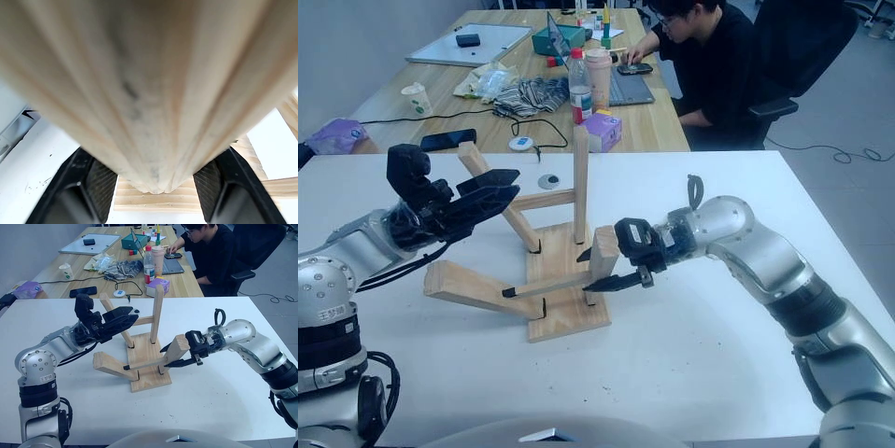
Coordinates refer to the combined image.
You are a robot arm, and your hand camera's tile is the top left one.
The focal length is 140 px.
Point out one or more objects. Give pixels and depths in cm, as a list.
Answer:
- leg (149,84): 4.8 cm

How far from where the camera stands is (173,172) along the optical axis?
0.071 meters

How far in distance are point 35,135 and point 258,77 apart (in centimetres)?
30.2

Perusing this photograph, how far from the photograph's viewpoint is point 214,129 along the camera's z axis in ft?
0.176

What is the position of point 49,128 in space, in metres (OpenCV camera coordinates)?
(-0.178, 0.020, 0.247)

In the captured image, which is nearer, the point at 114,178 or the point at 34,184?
the point at 114,178

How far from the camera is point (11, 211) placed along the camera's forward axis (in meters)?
0.175

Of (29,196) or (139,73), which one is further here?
(29,196)

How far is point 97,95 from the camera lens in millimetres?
46

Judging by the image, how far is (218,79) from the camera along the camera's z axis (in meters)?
0.042

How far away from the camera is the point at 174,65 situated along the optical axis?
0.142 feet

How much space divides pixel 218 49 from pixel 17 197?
0.275m

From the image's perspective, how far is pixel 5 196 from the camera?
7.23 inches

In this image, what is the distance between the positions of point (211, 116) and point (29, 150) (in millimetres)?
278

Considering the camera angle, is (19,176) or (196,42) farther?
(19,176)

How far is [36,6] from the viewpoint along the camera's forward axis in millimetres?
39

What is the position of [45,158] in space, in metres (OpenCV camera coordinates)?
(-0.164, 0.064, 0.218)

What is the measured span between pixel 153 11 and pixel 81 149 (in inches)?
2.47
